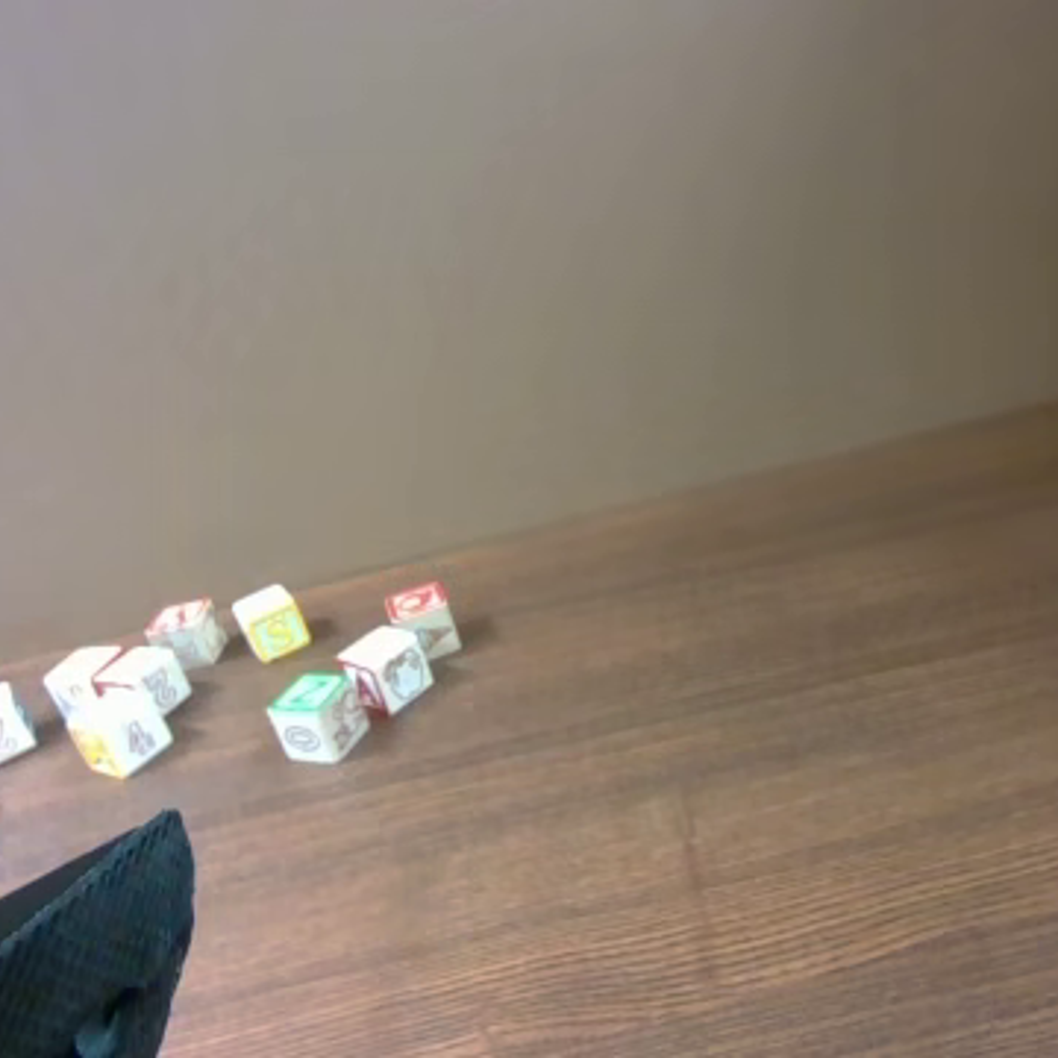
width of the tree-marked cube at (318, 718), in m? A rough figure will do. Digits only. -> 0.04
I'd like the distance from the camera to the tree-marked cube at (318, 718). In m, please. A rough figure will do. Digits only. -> 0.43
